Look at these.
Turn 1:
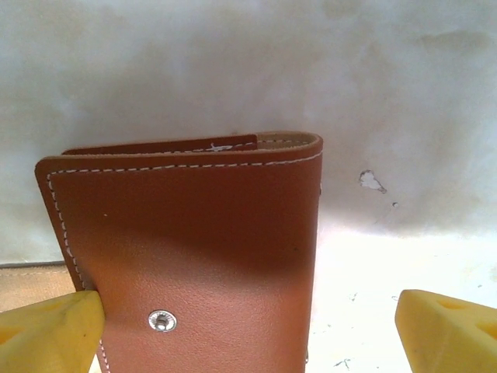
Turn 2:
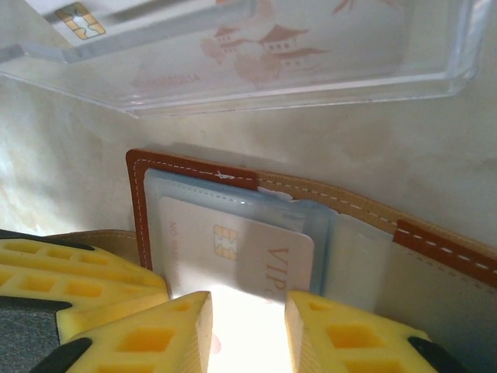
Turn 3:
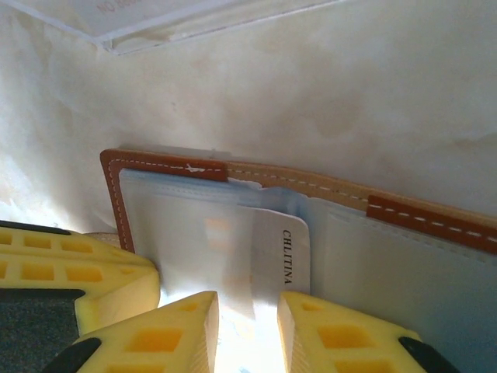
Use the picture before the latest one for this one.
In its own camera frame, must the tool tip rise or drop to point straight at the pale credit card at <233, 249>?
In the wrist camera frame, the gripper points at the pale credit card at <233, 249> by going up.
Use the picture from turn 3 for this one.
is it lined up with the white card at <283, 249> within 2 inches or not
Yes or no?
Yes
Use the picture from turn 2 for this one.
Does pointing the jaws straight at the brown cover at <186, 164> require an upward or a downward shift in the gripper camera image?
To face the brown cover at <186, 164> head-on, the arm should shift in its camera frame up.
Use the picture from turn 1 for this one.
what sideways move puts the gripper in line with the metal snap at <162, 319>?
The left-right offset of the metal snap at <162, 319> with respect to the end effector is 1.1 inches left.
